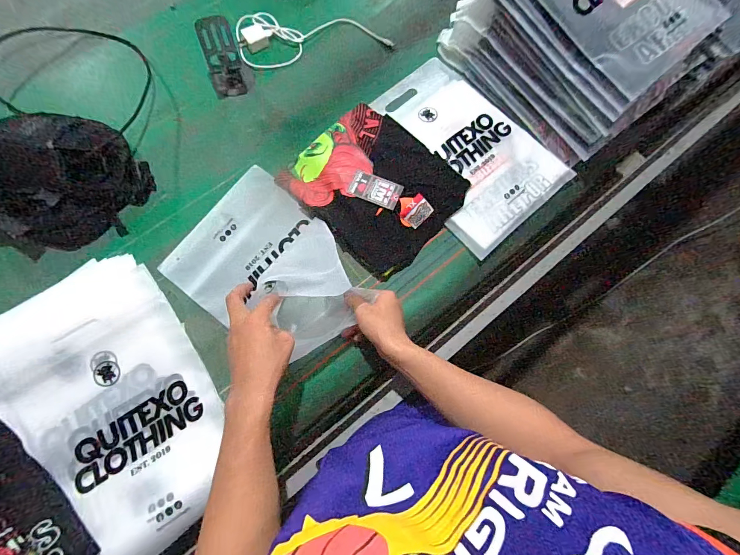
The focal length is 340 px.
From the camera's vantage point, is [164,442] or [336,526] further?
[164,442]

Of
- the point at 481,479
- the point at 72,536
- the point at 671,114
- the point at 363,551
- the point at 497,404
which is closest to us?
the point at 363,551

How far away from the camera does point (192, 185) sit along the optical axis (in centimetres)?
63.6

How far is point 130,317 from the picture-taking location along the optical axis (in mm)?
513

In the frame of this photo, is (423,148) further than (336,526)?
Yes

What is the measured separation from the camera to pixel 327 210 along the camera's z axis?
0.60m

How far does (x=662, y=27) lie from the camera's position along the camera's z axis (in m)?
0.49

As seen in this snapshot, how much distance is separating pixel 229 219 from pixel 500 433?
0.54 m

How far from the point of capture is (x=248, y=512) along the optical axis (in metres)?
0.35

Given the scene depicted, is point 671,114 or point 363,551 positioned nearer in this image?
point 363,551

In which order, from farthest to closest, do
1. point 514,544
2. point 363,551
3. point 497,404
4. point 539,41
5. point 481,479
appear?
1. point 539,41
2. point 497,404
3. point 481,479
4. point 363,551
5. point 514,544

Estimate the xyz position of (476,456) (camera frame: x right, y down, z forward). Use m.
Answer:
(0.102, 0.171, 0.328)

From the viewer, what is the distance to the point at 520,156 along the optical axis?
63.4 cm

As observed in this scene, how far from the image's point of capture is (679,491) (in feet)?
0.91

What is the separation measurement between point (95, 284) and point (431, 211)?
1.763 ft

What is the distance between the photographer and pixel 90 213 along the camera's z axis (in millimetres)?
592

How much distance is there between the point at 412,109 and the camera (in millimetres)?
651

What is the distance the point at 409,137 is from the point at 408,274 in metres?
0.26

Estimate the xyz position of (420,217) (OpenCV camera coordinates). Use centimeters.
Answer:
(8.7, -10.3, 58.5)

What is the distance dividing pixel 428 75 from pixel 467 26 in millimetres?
101

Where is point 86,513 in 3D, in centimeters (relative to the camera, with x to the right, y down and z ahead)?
(-39.3, 32.7, 47.3)

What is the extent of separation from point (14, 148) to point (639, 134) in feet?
3.65

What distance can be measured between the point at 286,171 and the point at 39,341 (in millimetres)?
454
